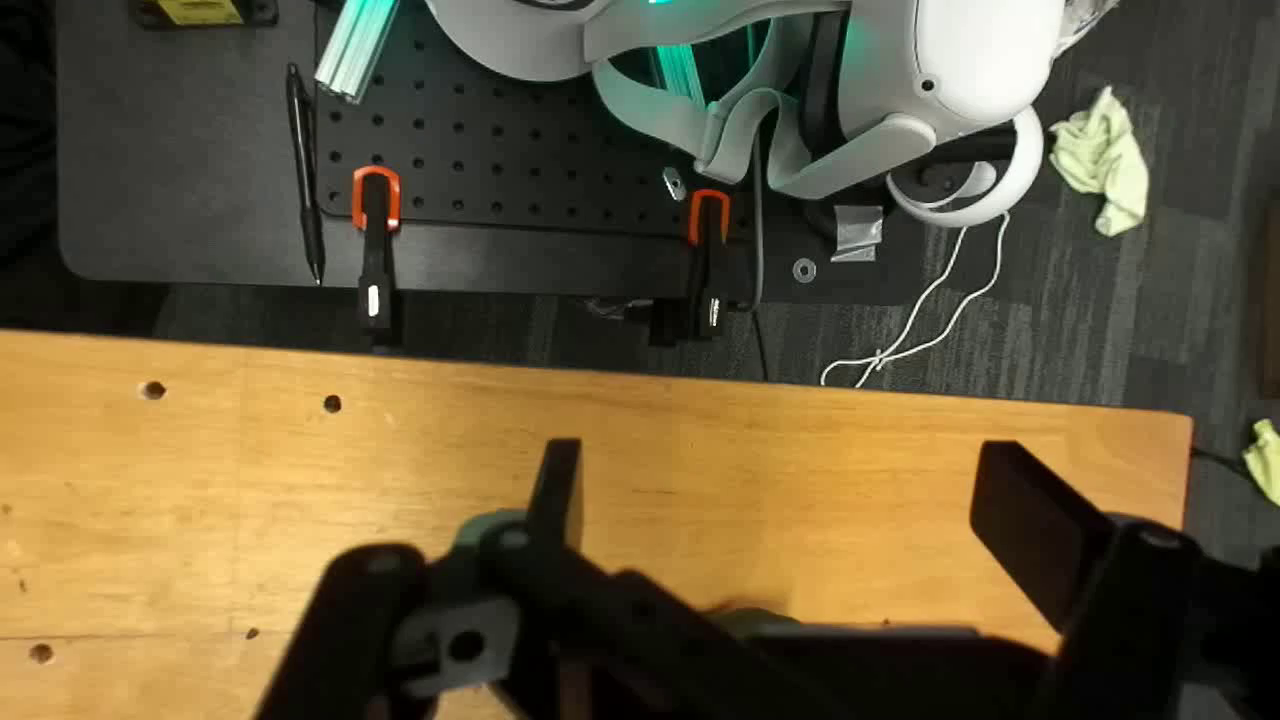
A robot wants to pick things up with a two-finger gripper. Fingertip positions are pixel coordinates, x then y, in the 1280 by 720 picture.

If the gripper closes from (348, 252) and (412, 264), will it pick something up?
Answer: Yes

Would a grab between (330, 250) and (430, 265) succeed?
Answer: Yes

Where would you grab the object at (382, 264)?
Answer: [[350, 253], [409, 255]]

